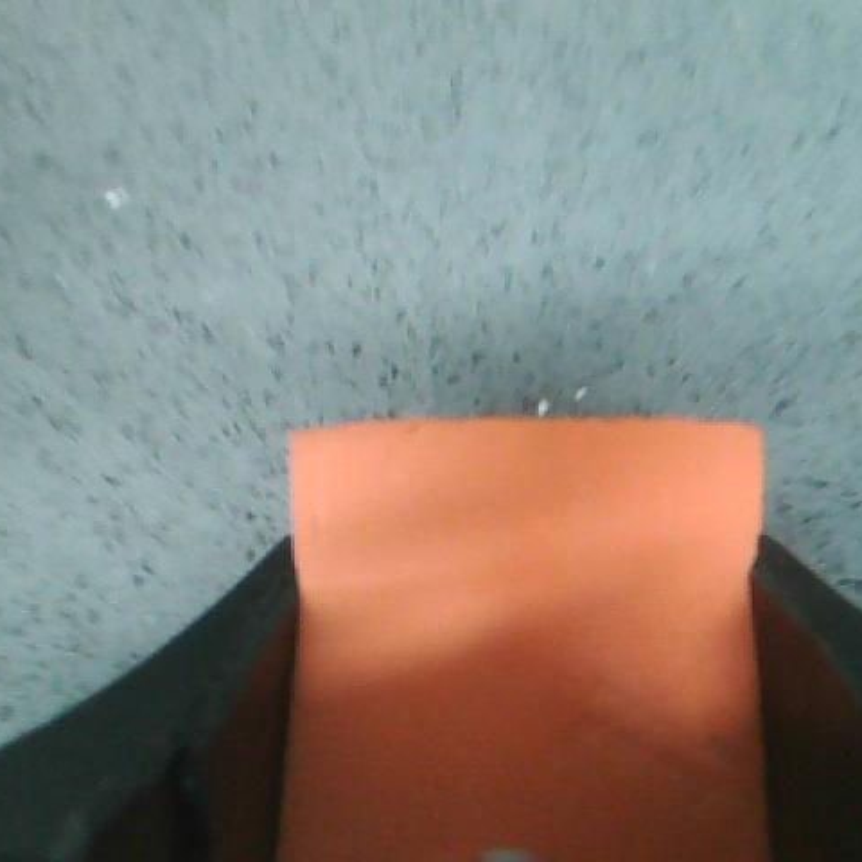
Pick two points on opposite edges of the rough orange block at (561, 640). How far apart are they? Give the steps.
True span ≈ 5.2 cm
Endpoints: (299, 640), (751, 640)
Span in the image = 751 − 299 = 452 px
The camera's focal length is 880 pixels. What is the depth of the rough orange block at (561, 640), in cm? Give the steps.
Depth = focal length × true span ÷ span in the image = 880 × 5.2 ÷ 452 = 10.1 cm
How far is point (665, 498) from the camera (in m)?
0.104
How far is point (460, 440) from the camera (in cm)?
10.3
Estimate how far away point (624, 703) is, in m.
0.100
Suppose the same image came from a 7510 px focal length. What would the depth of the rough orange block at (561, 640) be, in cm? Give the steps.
Depth = focal length × true span ÷ span in the image = 7510 × 5.2 ÷ 452 = 86.4 cm
